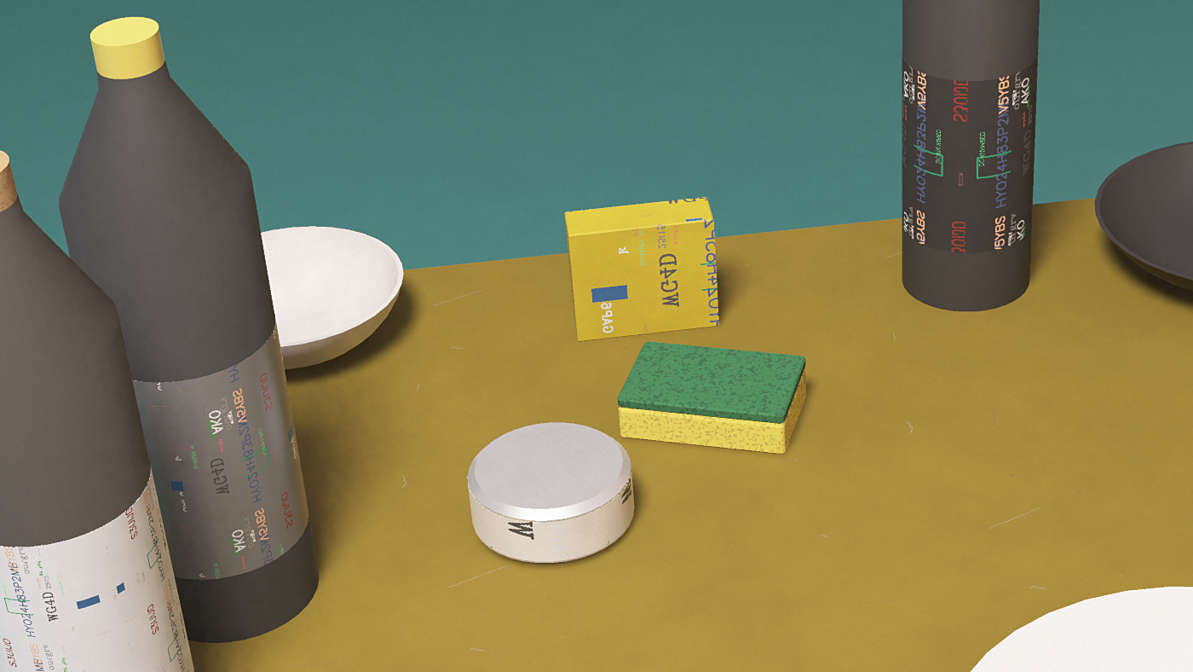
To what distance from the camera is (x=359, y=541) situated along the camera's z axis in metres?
1.199

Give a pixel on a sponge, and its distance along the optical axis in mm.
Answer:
(712, 397), 1242 mm

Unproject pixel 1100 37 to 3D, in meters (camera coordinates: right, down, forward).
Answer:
(0.667, -0.394, 3.032)

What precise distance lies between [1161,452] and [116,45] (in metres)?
0.585

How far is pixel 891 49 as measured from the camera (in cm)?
304.8

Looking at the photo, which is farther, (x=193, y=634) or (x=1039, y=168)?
(x=1039, y=168)

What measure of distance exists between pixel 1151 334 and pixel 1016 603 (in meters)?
0.259

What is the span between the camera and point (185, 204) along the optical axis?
3.334 ft

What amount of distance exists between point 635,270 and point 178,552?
13.54 inches

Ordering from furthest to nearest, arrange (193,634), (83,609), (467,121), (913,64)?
(467,121), (913,64), (193,634), (83,609)

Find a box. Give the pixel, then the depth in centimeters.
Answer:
(642, 269), 132.7 centimeters

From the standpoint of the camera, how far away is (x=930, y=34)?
1263 millimetres

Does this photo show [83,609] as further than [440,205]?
No

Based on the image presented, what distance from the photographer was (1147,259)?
136.2cm

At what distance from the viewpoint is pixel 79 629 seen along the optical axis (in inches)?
38.57

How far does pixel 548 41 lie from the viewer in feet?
10.317

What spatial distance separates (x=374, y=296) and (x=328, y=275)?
0.042 meters

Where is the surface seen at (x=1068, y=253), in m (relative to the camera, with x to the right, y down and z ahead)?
(0.287, -0.050, 1.395)

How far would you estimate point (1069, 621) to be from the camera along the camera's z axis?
107.7cm
